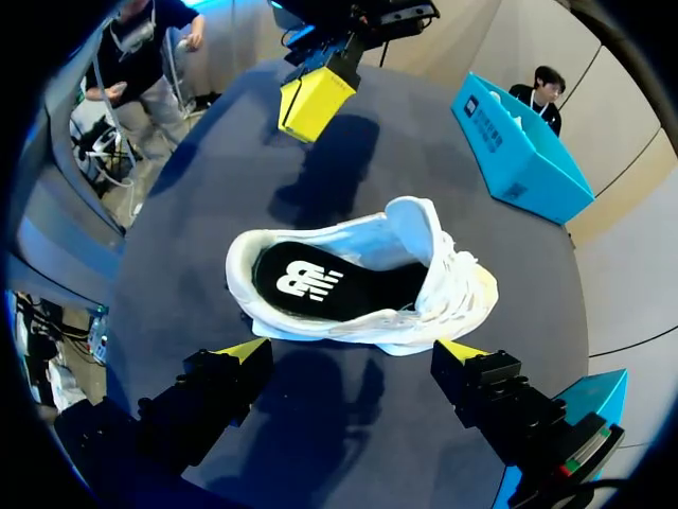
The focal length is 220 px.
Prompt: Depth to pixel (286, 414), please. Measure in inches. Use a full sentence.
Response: Relative to the camera, pixel (286, 414) sits at a depth of 8 inches.

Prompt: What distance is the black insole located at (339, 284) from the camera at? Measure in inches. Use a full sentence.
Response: The distance between the camera and the black insole located at (339, 284) comes out to 8 inches.

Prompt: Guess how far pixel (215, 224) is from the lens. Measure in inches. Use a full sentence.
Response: In camera coordinates, pixel (215, 224) has a depth of 10 inches.

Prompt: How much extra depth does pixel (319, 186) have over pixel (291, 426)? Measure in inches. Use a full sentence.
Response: Depth-wise, pixel (319, 186) exceeds pixel (291, 426) by 5 inches.

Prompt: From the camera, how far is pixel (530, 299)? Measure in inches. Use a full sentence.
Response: In this image, the depth of pixel (530, 299) is roughly 12 inches.

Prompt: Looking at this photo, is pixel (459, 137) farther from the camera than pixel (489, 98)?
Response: Yes

